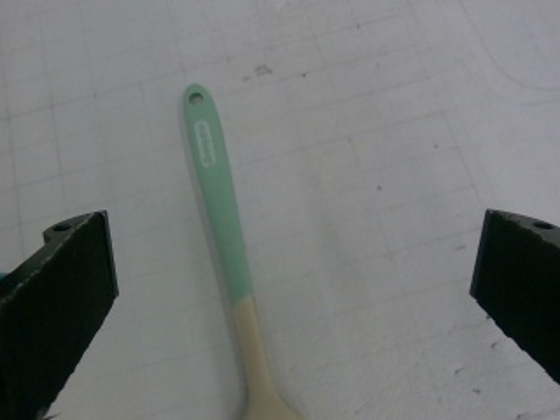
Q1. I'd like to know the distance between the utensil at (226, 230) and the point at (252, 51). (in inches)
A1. 4 inches

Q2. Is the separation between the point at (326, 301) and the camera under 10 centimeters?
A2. no

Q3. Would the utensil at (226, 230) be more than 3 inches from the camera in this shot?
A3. yes

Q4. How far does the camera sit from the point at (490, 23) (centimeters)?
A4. 20 centimeters

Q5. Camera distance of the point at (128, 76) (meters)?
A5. 0.19 meters

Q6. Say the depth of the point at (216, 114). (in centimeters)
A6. 19 centimeters

